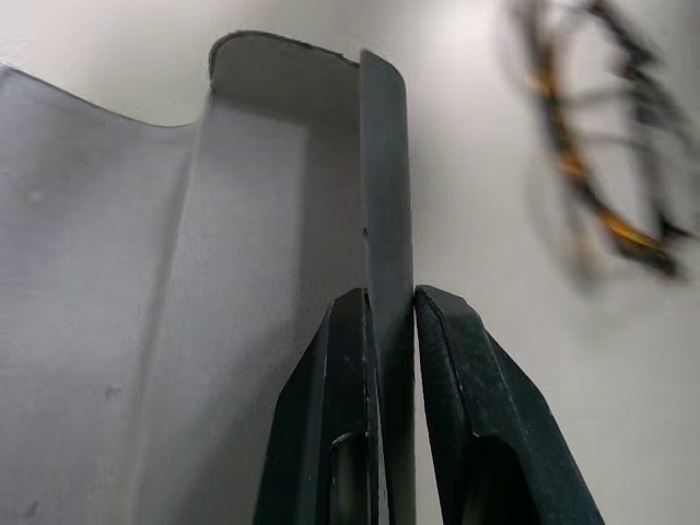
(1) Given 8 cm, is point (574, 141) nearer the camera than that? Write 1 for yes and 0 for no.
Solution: 0
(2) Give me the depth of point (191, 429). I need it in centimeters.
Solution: Its depth is about 9.2 cm.
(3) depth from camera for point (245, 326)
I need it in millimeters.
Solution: 104 mm, roughly.
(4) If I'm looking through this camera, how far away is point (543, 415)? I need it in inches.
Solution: Roughly 2.5 in from the viewpoint.
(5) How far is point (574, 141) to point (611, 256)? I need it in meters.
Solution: ~0.040 m
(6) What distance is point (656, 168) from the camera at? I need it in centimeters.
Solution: Point (656, 168) sits about 13.2 cm away.
